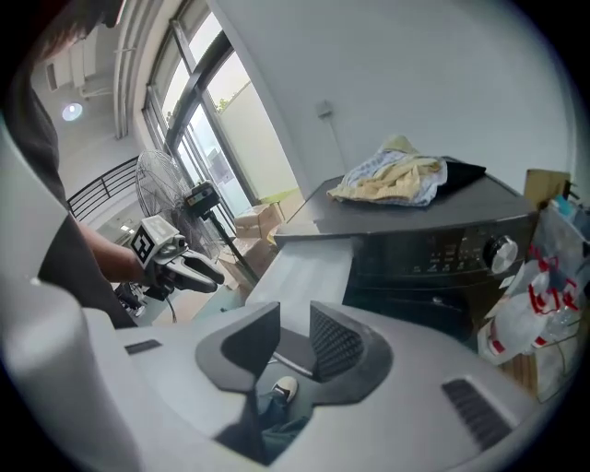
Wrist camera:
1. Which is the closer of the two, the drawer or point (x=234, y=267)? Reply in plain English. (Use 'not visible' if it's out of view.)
Of the drawer and point (x=234, y=267), the shallower in depth is the drawer.
